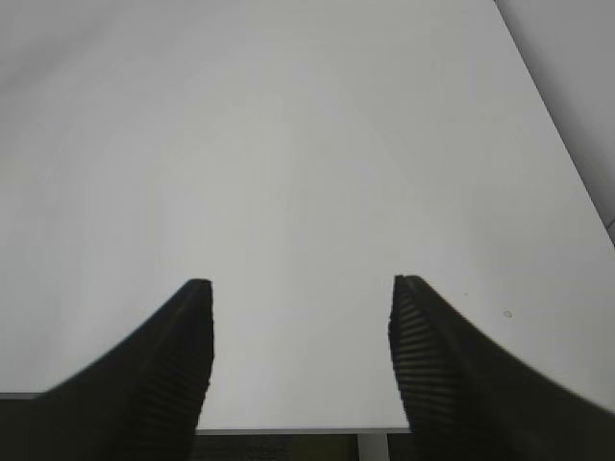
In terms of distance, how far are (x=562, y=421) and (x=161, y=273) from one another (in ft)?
1.029

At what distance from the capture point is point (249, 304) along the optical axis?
0.325 m

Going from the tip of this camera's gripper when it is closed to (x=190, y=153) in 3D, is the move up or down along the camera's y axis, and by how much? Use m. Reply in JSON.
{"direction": "up", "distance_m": 0.077}

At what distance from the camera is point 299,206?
0.372 meters

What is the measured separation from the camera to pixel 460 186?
1.255 feet

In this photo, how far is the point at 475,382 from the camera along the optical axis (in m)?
0.074

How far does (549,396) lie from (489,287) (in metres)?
0.278

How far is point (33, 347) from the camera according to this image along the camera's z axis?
31.4 centimetres

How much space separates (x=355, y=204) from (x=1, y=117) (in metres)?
0.328

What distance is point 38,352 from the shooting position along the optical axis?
1.023ft

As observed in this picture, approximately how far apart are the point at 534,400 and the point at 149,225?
1.106ft

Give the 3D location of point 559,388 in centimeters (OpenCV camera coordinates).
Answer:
(3.8, 2.7, 7.3)

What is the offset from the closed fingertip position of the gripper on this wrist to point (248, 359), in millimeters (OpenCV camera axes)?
(-38, 69, 183)

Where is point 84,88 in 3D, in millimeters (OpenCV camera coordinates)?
(-215, -118, 454)

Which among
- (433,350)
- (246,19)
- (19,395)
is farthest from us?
(246,19)

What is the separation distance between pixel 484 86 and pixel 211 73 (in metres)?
0.264

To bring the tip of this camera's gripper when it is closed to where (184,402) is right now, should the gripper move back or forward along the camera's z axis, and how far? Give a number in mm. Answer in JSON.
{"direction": "back", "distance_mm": 27}

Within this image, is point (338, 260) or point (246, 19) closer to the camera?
point (338, 260)

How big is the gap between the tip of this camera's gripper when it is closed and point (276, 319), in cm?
20.4

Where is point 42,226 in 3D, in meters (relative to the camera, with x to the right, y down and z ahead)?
(-0.205, 0.010, 0.366)

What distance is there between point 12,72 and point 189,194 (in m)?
0.239

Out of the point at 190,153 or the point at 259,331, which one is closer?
the point at 259,331

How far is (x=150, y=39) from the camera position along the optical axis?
49.6 cm

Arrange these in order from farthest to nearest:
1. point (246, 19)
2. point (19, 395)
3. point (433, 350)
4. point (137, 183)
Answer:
point (246, 19)
point (137, 183)
point (19, 395)
point (433, 350)

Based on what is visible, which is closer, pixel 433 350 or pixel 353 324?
pixel 433 350

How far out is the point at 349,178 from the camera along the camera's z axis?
0.388m

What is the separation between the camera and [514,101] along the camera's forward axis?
0.440 m
